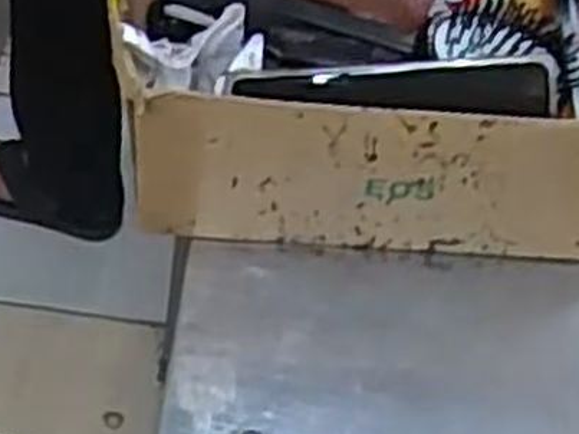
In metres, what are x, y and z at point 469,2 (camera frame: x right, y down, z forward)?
(0.100, -0.120, 0.653)

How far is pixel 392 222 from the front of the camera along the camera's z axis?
0.600m

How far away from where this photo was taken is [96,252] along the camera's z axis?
1.482 meters

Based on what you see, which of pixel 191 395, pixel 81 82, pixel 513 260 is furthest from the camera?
pixel 81 82

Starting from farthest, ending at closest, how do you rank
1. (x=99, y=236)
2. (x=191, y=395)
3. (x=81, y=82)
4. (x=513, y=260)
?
(x=99, y=236)
(x=81, y=82)
(x=513, y=260)
(x=191, y=395)

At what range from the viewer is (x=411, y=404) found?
0.572 metres

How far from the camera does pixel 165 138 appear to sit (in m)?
0.561

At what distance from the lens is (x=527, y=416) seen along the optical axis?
585mm

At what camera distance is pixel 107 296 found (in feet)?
4.744

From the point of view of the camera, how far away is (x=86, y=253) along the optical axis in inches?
58.46

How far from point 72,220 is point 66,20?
1.063ft

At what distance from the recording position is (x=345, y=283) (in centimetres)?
61.1

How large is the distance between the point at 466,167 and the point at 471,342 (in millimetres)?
97

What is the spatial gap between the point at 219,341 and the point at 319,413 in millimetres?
66

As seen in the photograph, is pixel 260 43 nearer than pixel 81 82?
Yes

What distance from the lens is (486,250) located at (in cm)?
62.2

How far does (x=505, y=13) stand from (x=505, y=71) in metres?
0.060

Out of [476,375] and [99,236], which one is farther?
[99,236]

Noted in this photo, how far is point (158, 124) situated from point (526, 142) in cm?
17.4

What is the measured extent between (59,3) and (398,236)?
0.744m

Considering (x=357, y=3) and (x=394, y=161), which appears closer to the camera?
(x=394, y=161)

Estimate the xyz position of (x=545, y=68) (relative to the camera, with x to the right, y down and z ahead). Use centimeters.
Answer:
(12.6, -7.4, 58.7)

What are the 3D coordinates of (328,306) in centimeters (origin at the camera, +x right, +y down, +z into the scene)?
(1.9, 4.6, 59.7)
